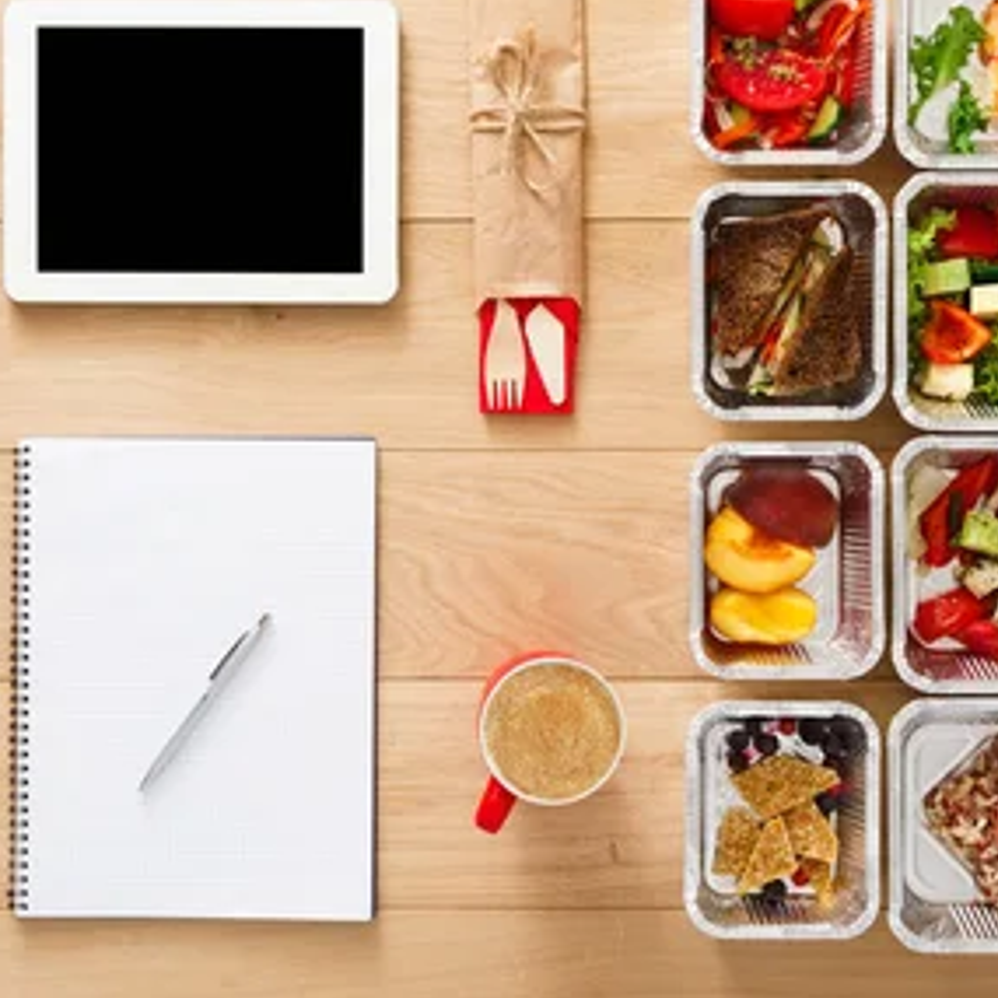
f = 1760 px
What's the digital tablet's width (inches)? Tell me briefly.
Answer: Probably around 7.1 in.
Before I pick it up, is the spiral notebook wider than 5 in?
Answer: Yep.
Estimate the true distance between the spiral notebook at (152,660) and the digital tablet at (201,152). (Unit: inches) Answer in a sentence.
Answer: It comes to 12.2 in.
